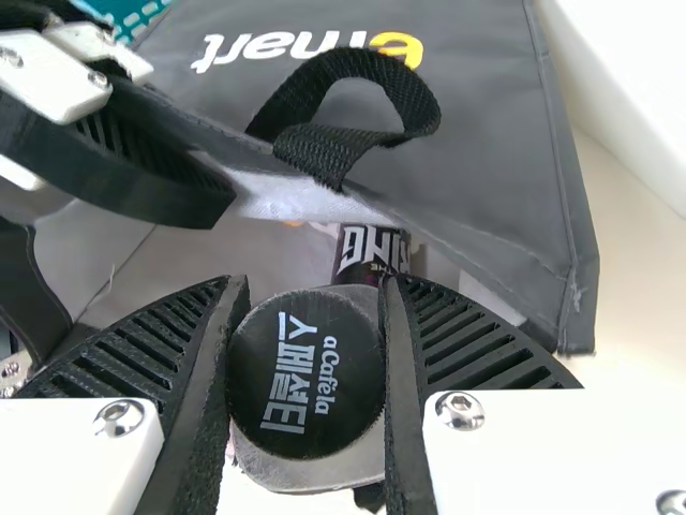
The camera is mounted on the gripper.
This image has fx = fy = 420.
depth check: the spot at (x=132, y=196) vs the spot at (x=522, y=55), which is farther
spot at (x=522, y=55)
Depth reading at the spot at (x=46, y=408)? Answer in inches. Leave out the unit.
2.5
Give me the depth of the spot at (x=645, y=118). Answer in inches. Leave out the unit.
13.2
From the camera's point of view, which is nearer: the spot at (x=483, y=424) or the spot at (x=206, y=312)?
spot at (x=483, y=424)
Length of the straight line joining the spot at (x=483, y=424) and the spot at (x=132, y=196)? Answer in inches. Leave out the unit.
5.6
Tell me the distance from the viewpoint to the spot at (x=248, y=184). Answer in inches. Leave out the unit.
7.2
